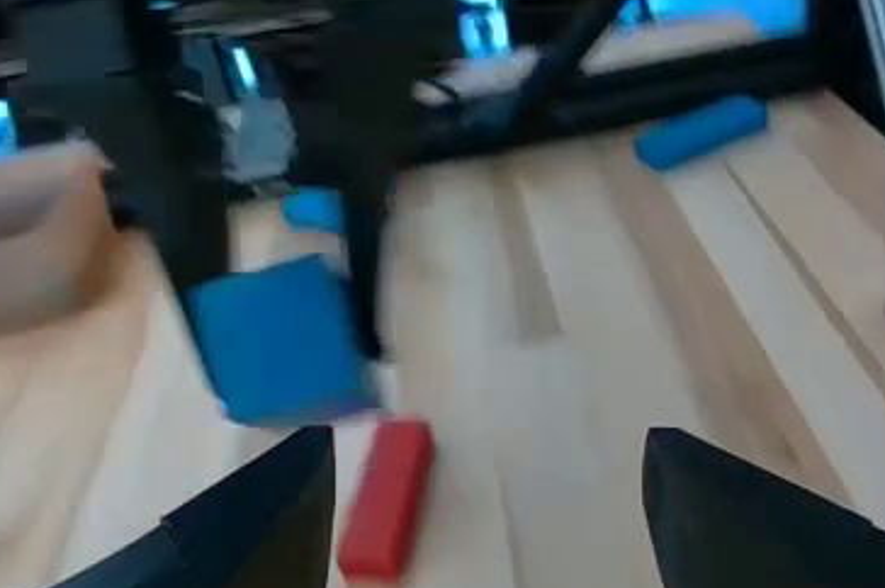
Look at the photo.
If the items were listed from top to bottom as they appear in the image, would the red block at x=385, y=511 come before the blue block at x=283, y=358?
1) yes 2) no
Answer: 2
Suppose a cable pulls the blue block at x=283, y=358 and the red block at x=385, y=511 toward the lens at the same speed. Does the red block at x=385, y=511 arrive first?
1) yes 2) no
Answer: 2
